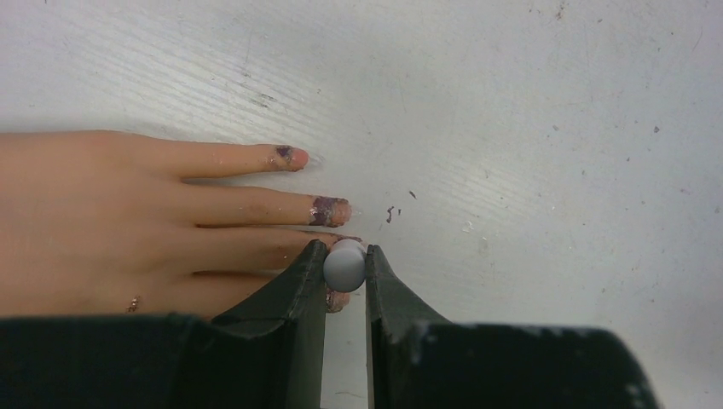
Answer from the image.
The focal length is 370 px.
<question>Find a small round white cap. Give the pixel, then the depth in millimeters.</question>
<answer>(344, 267), 127 mm</answer>
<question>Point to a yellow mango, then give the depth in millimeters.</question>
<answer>No yellow mango in this image</answer>
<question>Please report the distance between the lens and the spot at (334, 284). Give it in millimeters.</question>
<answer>128</answer>
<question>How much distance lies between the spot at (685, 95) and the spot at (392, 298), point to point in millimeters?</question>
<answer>290</answer>
